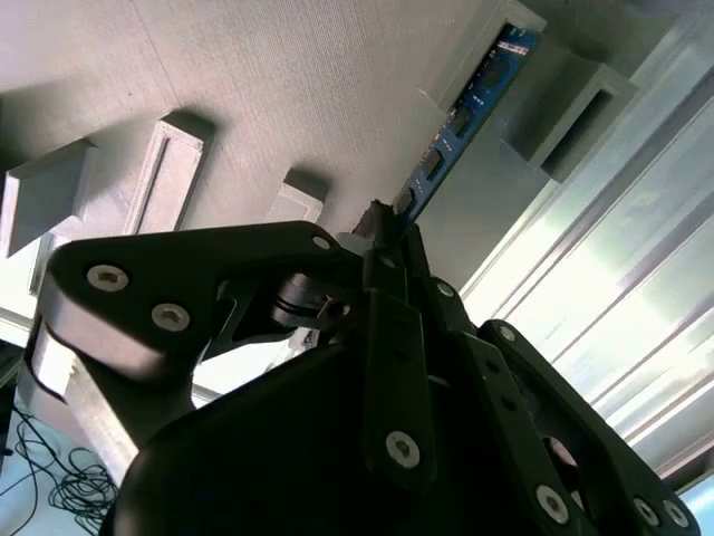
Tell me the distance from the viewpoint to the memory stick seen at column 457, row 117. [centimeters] 13.8 centimeters.
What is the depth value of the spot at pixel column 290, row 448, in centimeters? 6.6 centimeters.
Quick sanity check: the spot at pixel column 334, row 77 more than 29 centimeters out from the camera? No.
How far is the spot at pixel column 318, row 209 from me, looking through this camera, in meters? 0.165 meters.
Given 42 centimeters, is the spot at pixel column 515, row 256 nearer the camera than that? Yes.
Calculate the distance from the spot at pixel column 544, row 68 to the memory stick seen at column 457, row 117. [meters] 0.040 meters.
